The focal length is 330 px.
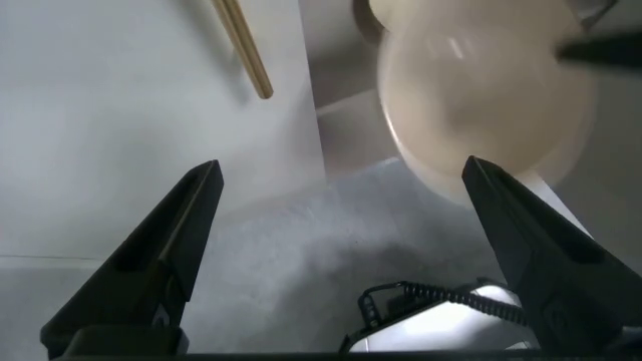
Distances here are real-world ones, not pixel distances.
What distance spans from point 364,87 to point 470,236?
0.503 meters

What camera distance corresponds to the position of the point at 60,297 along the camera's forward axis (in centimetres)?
46.1

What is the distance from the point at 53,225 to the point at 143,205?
0.292ft

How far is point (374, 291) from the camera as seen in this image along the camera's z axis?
724 millimetres

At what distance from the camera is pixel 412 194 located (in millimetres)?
772

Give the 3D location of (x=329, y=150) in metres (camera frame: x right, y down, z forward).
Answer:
(0.019, -0.071, 0.685)

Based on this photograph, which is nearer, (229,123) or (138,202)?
(229,123)

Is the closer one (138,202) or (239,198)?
(138,202)

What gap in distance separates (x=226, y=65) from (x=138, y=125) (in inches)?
3.44

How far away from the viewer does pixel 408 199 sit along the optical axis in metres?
0.769

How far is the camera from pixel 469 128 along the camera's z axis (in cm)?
25.2

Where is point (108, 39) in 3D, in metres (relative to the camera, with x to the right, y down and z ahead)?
(-0.116, -0.080, 0.179)

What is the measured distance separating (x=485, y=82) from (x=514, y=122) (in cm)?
3.9

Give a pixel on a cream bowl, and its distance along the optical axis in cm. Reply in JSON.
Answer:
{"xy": [482, 100], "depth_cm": 25.8}

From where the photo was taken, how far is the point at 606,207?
1.802 feet

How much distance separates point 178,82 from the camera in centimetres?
23.1

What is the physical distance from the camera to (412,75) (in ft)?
0.828

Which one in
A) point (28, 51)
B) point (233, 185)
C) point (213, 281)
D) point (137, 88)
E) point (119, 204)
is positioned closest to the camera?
point (28, 51)
